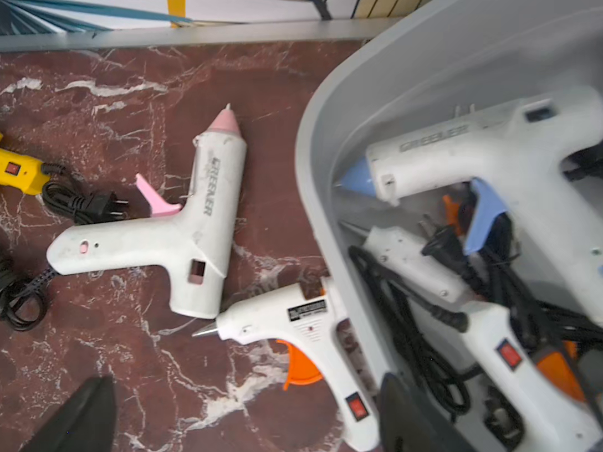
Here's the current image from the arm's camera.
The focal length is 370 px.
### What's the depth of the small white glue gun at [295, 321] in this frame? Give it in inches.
~11.4 in

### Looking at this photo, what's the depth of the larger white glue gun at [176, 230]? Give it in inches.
~11.3 in

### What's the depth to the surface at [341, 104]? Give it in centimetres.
~25.6 cm

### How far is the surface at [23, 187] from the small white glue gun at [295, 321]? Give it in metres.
~0.282 m

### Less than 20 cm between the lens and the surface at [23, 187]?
No

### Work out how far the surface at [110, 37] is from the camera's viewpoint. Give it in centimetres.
~37.0 cm

